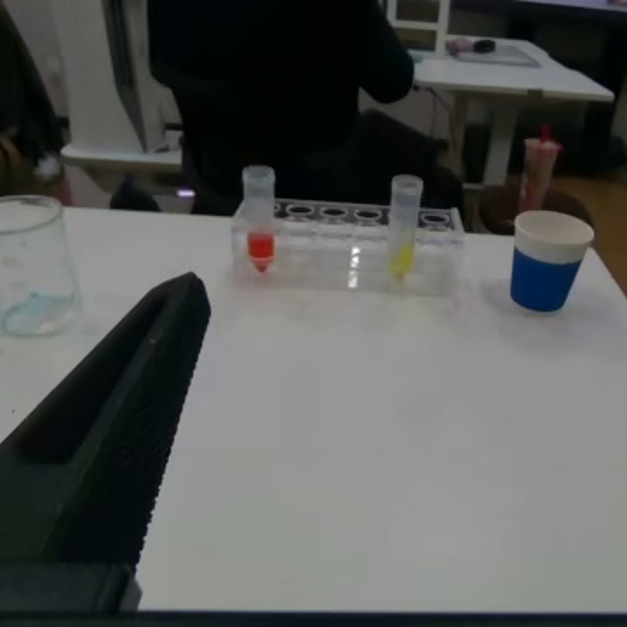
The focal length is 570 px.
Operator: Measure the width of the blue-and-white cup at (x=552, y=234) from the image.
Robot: about 6.4 cm
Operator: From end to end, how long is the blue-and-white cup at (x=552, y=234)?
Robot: about 10.1 cm
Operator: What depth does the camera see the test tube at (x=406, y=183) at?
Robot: about 56.8 cm
